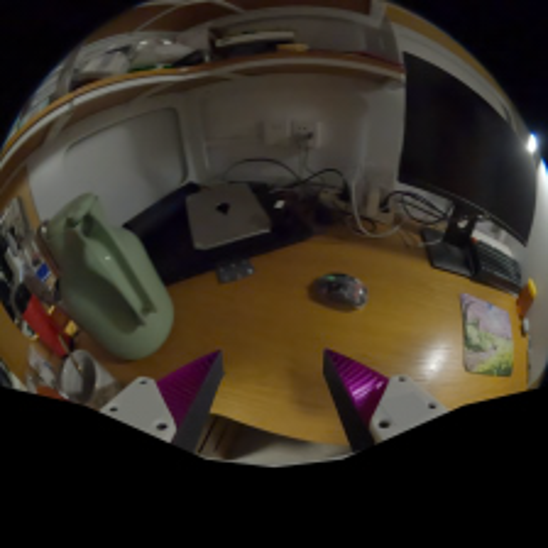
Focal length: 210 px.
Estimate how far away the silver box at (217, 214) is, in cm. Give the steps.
Real size ≈ 18.8 cm
Endpoints: (189, 222), (261, 204)
Size in pixels = √((261 - 189)² + (222 - 204)²) = 74 px
Distance = focal length · real size / size in pixels = 210 · 18.8 / 74 = 53.4 cm
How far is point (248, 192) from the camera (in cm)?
57.9
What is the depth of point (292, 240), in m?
0.49
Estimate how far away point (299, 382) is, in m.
0.28
